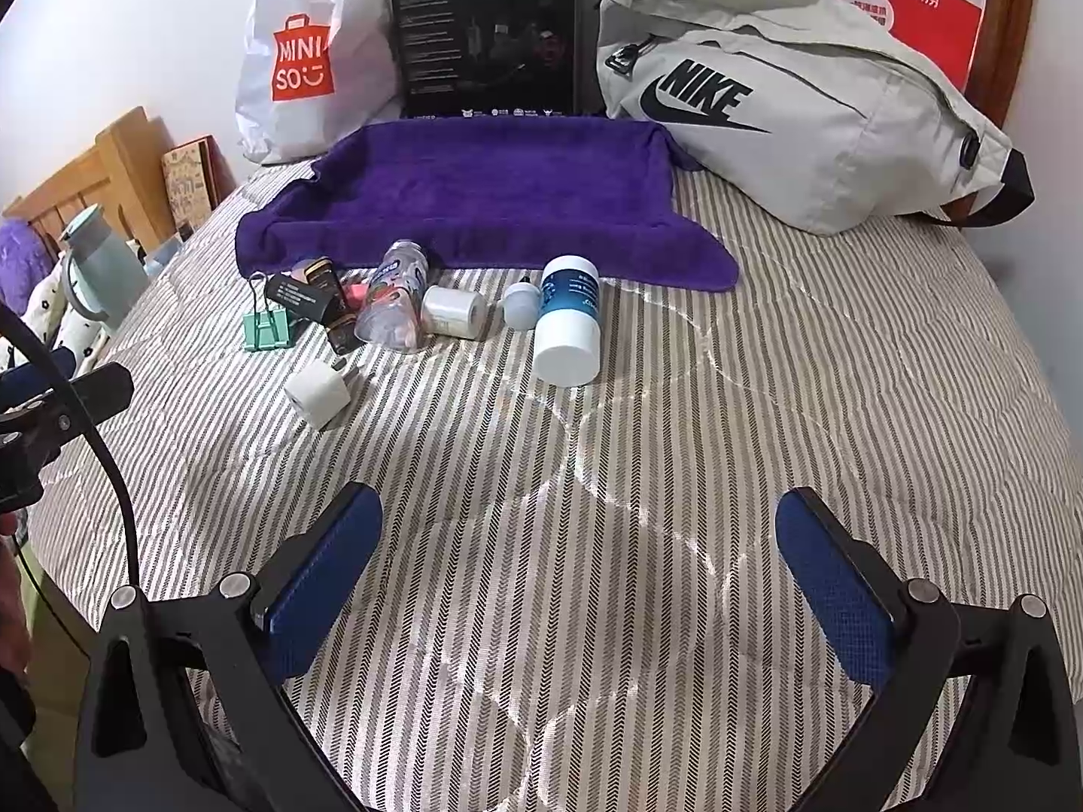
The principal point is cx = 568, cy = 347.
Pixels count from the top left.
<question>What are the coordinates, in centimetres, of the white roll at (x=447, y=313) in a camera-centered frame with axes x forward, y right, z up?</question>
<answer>26.3, -7.7, 2.4</answer>
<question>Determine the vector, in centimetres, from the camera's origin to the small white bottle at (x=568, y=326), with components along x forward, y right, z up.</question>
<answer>24.1, -0.6, 1.5</answer>
